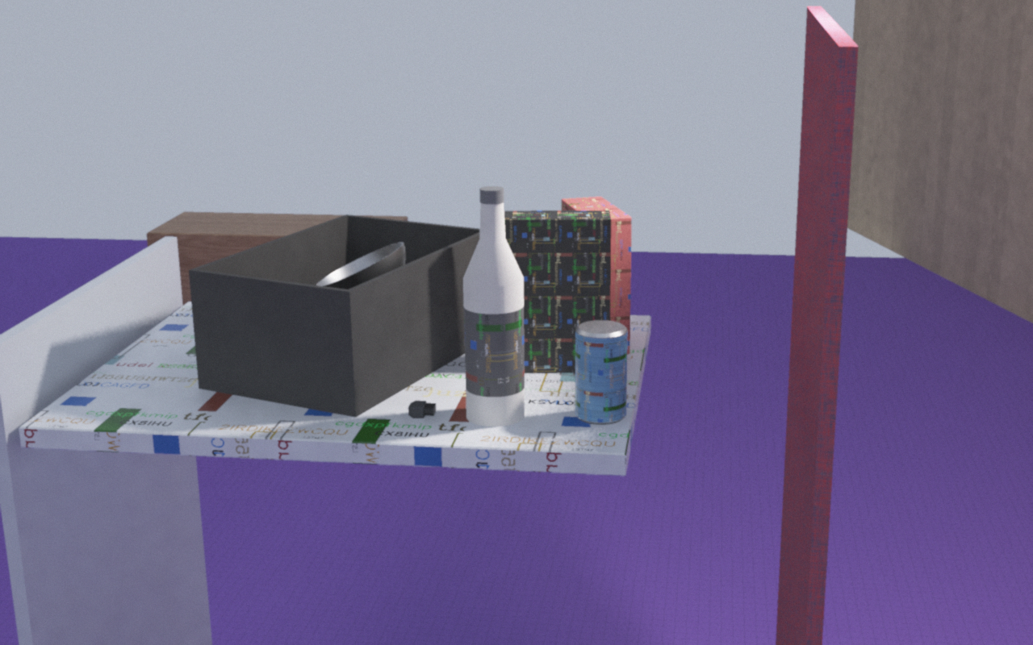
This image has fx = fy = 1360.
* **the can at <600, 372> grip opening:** 0.2 feet
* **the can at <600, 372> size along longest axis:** 0.4 feet
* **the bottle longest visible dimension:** 1.0 feet
